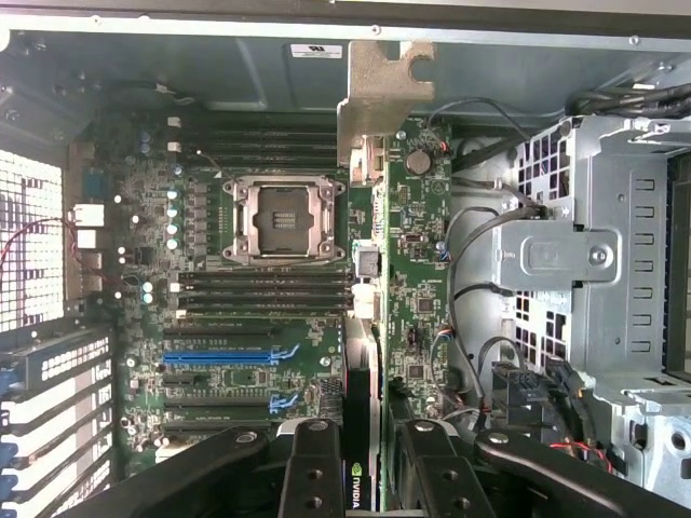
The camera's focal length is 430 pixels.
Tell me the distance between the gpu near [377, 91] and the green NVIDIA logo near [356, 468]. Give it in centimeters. approx. 10.8 centimetres
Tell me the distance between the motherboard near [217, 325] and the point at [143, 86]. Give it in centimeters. approx. 19.2 centimetres
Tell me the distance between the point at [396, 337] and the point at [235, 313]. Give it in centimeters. approx. 13.9 centimetres
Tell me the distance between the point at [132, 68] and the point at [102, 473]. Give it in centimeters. approx. 30.7 centimetres
